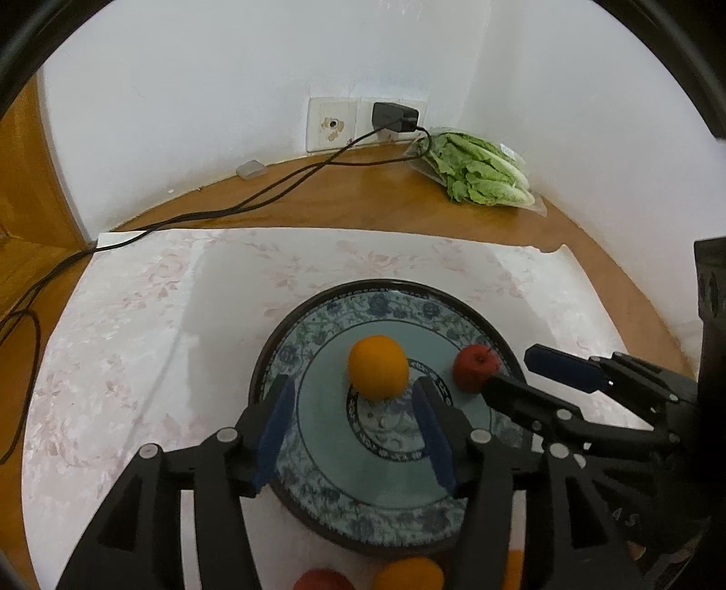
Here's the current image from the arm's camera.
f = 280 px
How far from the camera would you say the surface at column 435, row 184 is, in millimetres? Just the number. 369
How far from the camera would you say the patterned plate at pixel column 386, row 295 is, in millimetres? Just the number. 197
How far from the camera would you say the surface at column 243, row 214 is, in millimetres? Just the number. 268
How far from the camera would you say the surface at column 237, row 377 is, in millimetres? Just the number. 159
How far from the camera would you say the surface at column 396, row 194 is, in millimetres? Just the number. 328
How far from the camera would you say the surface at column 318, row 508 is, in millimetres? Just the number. 110
